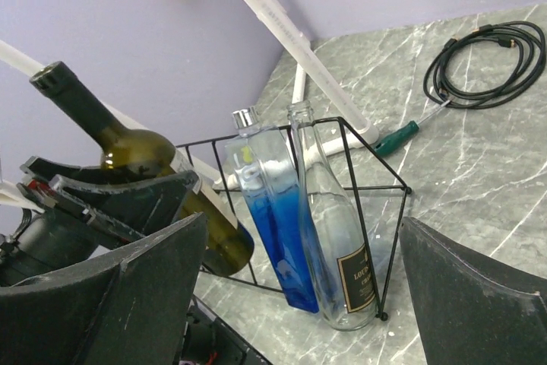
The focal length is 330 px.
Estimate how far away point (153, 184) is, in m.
0.301
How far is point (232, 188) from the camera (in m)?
0.789
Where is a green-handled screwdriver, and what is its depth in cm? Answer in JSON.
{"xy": [390, 144], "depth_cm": 56.3}
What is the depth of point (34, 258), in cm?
26.9
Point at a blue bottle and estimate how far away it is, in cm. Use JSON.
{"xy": [260, 161], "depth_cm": 43.7}
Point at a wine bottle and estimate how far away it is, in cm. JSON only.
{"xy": [141, 156], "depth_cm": 32.0}
